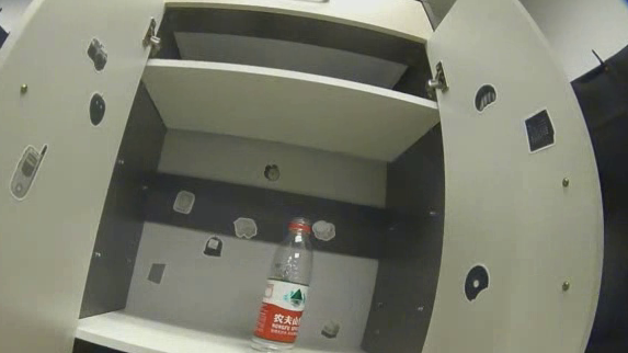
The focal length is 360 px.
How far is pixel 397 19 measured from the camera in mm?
591

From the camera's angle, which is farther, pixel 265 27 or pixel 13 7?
pixel 13 7

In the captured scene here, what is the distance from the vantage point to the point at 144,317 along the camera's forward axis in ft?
1.751

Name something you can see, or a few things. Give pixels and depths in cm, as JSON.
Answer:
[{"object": "bottle", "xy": [282, 289], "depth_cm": 44.6}]

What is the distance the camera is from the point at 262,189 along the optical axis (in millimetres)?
705

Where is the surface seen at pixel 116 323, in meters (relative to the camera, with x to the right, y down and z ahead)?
(-0.281, 0.252, 0.417)

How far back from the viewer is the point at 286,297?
442mm

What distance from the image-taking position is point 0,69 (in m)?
0.168

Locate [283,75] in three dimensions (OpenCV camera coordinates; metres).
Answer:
(-0.036, -0.171, 0.507)

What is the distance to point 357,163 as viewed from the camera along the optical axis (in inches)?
30.21

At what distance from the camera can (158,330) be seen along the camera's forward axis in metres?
0.455

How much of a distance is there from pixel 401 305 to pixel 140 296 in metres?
0.496

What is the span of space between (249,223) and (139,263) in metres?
0.240

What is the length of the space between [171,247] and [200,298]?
0.429ft

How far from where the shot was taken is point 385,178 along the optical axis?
0.770 m

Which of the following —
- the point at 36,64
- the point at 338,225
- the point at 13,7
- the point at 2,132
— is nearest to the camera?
the point at 2,132

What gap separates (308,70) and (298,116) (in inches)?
6.77

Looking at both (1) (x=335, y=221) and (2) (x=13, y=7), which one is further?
(2) (x=13, y=7)
